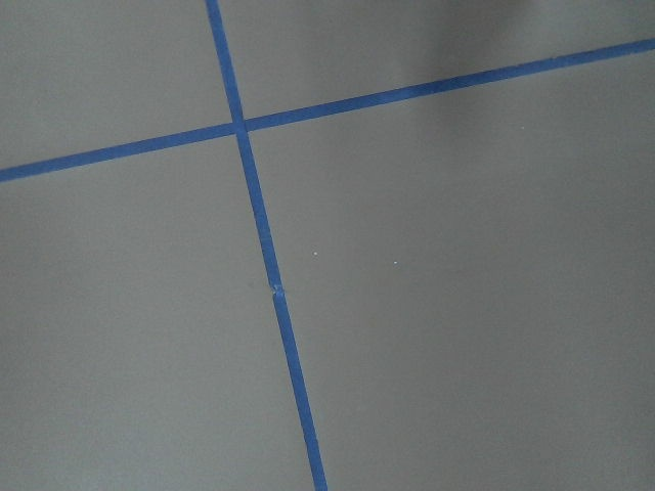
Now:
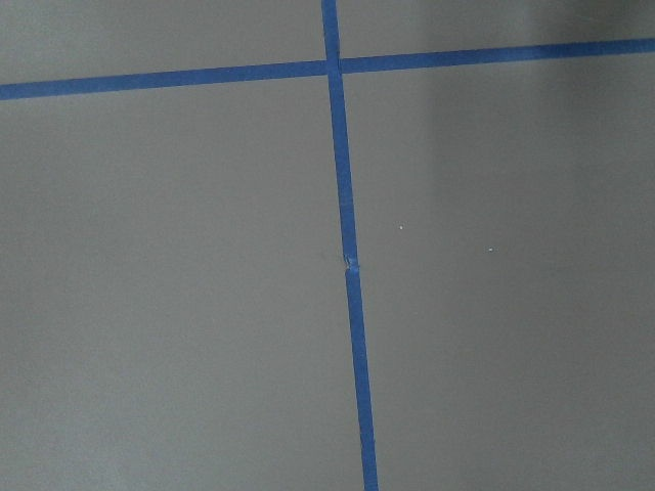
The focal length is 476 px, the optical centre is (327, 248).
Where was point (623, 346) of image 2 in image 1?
[523, 331]
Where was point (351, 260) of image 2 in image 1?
[276, 286]
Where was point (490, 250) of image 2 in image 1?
[395, 263]
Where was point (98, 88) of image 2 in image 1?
[45, 170]
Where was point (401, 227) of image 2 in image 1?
[315, 253]
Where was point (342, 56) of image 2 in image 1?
[245, 117]
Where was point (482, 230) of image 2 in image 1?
[385, 247]
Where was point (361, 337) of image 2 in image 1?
[294, 351]
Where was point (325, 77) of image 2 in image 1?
[234, 136]
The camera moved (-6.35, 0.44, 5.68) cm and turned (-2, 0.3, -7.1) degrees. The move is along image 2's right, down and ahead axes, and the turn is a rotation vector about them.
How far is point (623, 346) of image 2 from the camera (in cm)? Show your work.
In image 1: (523, 331)
Lens distortion: small
Corrected for the turn = (523, 331) rotated by (2, -0.3, 7.1) degrees = (508, 337)
Disparity in x = 508 - 623 = -115 px
Pixels from centre = 508 - 327 = 181 px
Depth = (focal length * move right - pixels from centre * move ahead) / disparity = (476 * (-6.35) - 181 * 5.68) / (-115) = (-3022.6 - 1028.08) / (-115) = -4050.68 / (-115) = 35.2 cm
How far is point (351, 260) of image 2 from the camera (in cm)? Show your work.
In image 1: (276, 286)
Lens distortion: small
Corrected for the turn = (276, 286) rotated by (2, -0.3, 7.1) degrees = (270, 263)
Disparity in x = 270 - 351 = -81 px
Pixels from centre = 270 - 327 = -57 px
Depth = (focal length * move right - pixels from centre * move ahead) / disparity = (476 * (-6.35) - (-57) * 5.68) / (-81) = (-3022.6 - (-323.76)) / (-81) = -2698.84 / (-81) = 33.3 cm
